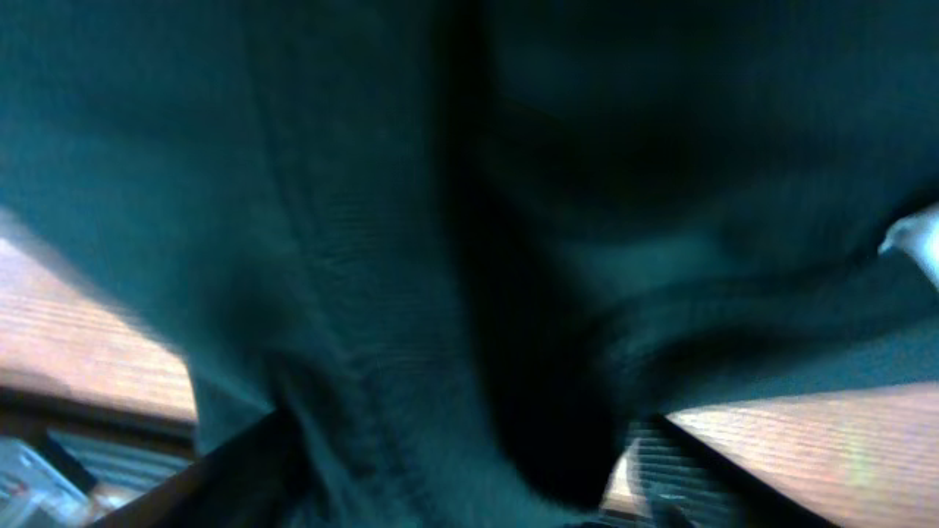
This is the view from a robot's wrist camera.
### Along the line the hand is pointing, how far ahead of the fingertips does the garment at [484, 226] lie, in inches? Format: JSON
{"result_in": 1.9}

